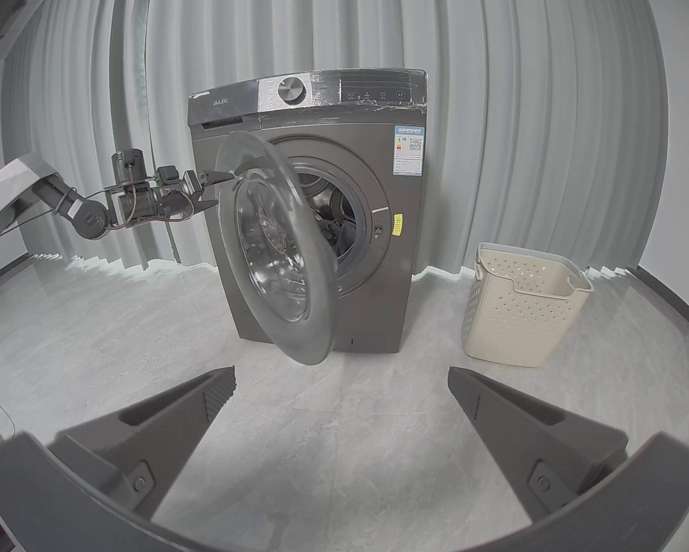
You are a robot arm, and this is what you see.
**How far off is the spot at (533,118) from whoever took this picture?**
0.784 m

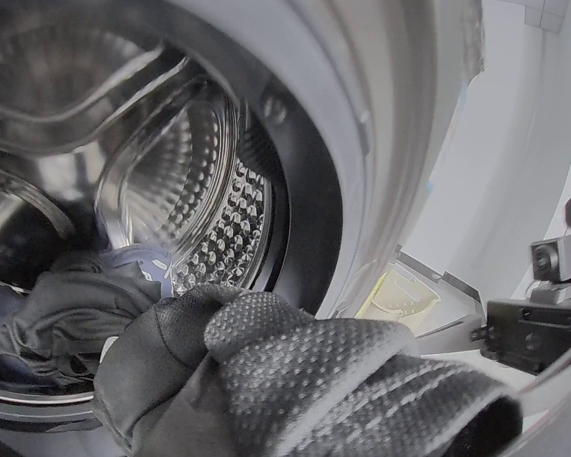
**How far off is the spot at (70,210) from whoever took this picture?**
0.242 m

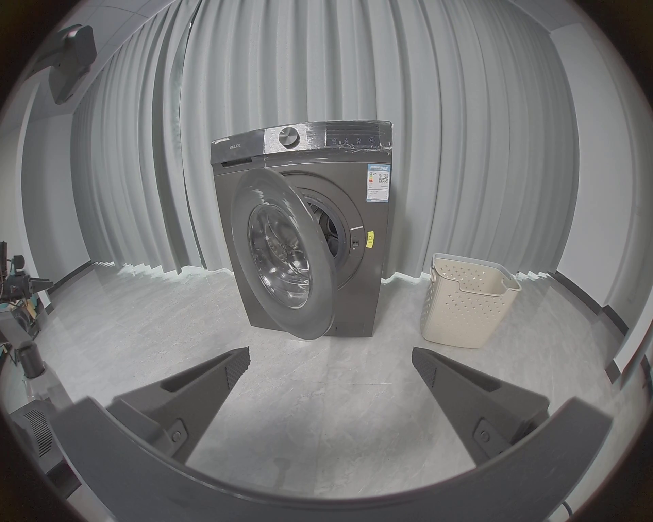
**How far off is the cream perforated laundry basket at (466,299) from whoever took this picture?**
0.566 m

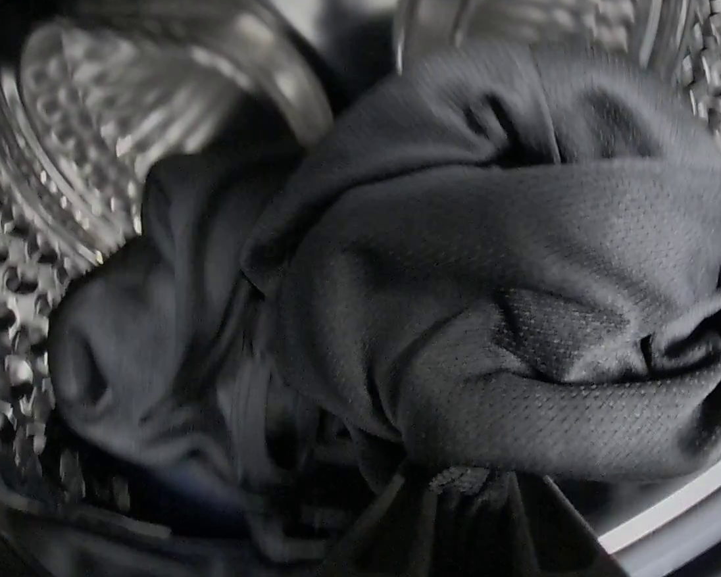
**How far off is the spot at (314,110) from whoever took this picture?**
0.176 m

